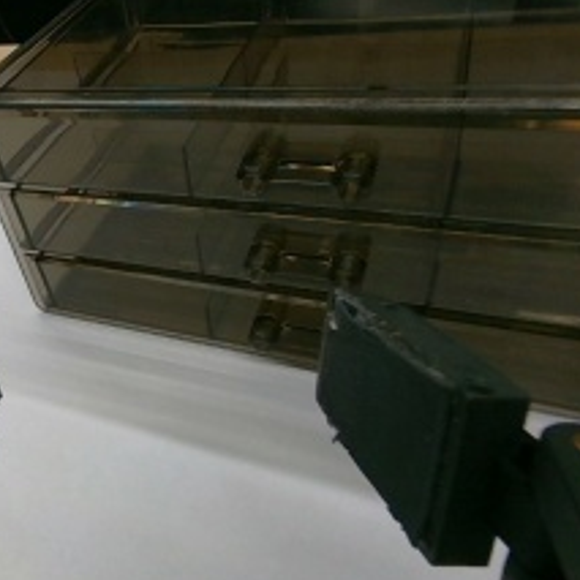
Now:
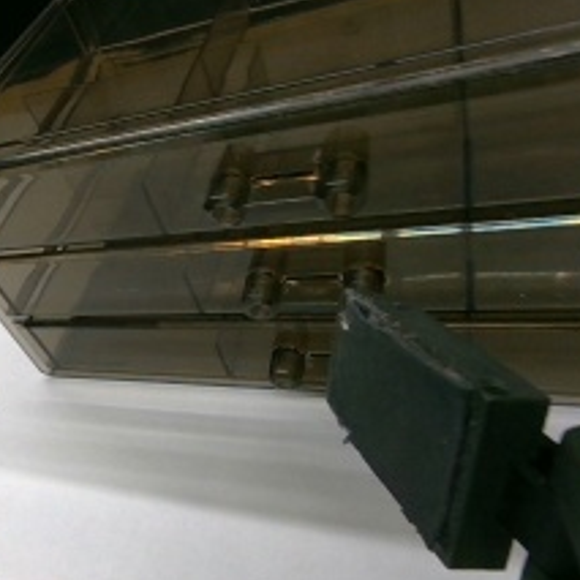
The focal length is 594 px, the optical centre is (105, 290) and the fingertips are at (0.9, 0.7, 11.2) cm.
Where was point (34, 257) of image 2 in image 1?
[56, 195]
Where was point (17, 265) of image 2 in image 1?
[42, 200]
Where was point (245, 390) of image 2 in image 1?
[223, 349]
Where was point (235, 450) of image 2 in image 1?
[204, 398]
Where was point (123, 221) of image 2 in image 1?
[151, 177]
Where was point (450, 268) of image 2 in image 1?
[421, 266]
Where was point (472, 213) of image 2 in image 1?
[448, 223]
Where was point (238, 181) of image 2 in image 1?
[268, 159]
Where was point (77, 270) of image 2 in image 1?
[91, 214]
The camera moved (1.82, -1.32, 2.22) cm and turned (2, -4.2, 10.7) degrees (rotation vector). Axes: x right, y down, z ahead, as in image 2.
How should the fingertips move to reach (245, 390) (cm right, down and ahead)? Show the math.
In image 1: (223, 349)
Lens distortion: small
Corrected for the turn = (223, 349) rotated by (-2, 4.2, -10.7) degrees = (280, 344)
Shift in y = 344 - 390 = -46 px
Pixels from centre = 344 - 290 = 54 px
Depth = (focal length * move down - pixels from centre * move ahead) / shift = (594 * (-1.32) - 54 * 2.22) / (-46) = (-784.08 - 119.88) / (-46) = -903.96 / (-46) = 19.7 cm
Right of the camera = (x - centre x) * depth / focal length = (245 - 105) * 19.7 / 594 = 4.6 cm
Down from the camera = (y - centre y) * depth / focal length = (390 - 290) * 19.7 / 594 = 3.3 cm
From the fingertips = (right, down, depth) - fingertips = (4.6, 3.3, 19.7) - (0.9, 0.7, 11.2) = (3.7, 2.6, 8.5) cm
Between the fingers? no
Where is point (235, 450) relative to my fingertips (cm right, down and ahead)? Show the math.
In image 1: (204, 398)
Lens distortion: small
Corrected for the turn = (204, 398) rotated by (-2, 4.2, -10.7) degrees = (271, 396)
Shift in y = 396 - 450 = -54 px
Pixels from centre = 396 - 290 = 106 px
Depth = (focal length * move down - pixels from centre * move ahead) / shift = (594 * (-1.32) - 106 * 2.22) / (-54) = (-784.08 - 235.32) / (-54) = -1019.4 / (-54) = 18.9 cm
Right of the camera = (x - centre x) * depth / focal length = (235 - 105) * 18.9 / 594 = 4.1 cm
Down from the camera = (y - centre y) * depth / focal length = (450 - 290) * 18.9 / 594 = 5.1 cm
From the fingertips = (right, down, depth) - fingertips = (4.1, 5.1, 18.9) - (0.9, 0.7, 11.2) = (3.2, 4.4, 7.7) cm
Between the fingers? no
